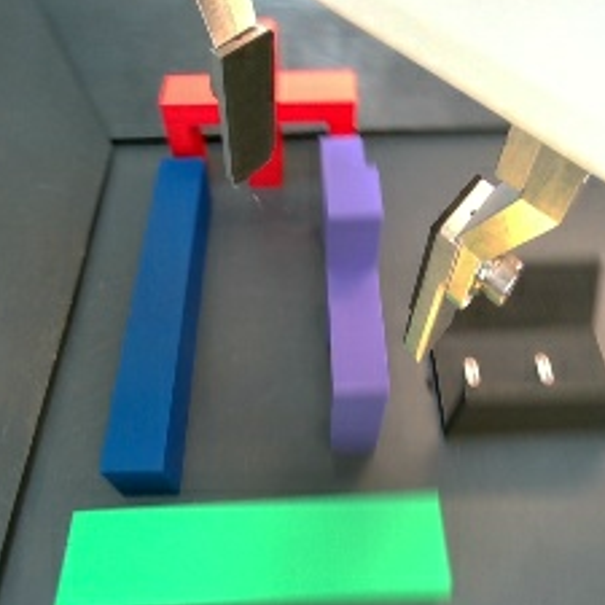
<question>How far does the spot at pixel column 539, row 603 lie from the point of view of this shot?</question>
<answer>23.2 cm.</answer>
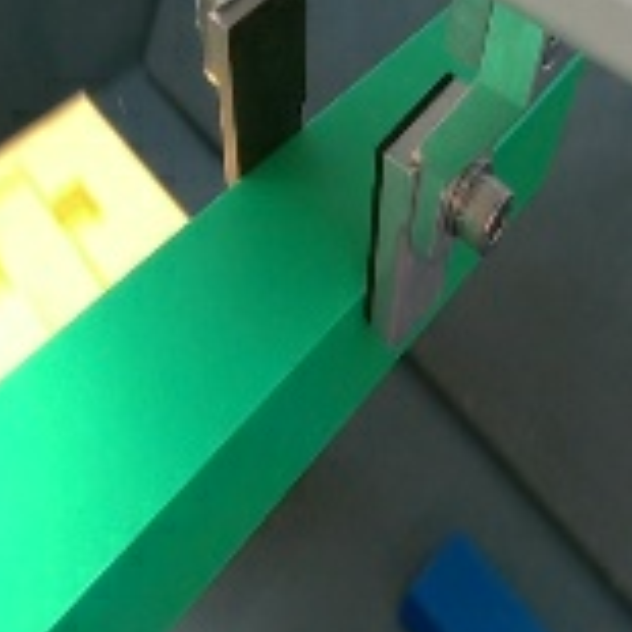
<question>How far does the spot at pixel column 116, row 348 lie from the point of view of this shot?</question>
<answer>13.5 cm.</answer>
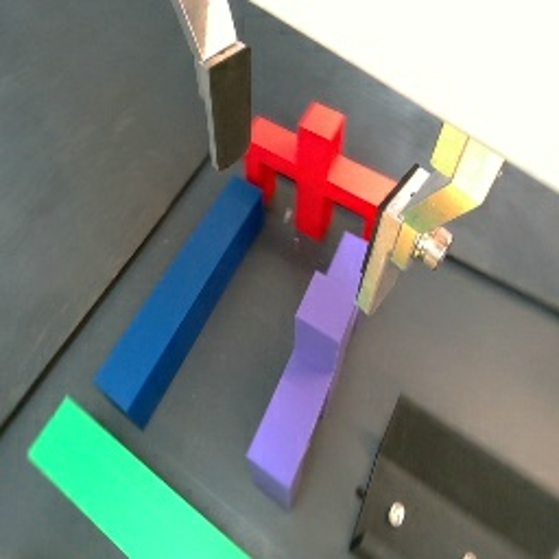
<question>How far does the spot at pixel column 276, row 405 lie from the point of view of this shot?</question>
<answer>22.0 cm.</answer>
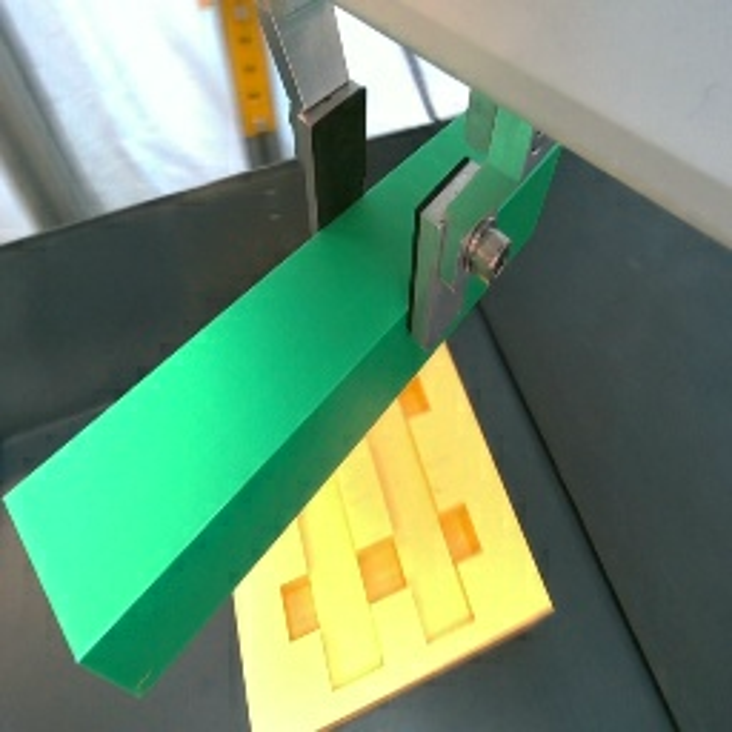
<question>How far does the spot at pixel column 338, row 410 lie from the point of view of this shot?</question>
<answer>13.6 cm.</answer>
